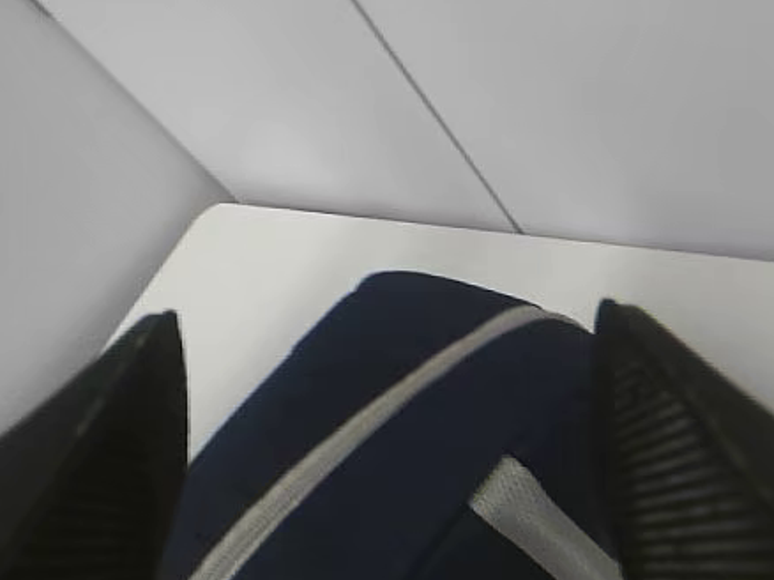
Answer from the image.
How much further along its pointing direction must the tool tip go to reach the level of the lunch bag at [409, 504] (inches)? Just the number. 4.6
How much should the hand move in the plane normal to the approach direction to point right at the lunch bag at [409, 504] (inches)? right: 0.4 / down: 5.4
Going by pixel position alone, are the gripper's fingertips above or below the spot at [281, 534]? above
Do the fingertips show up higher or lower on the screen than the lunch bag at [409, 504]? higher
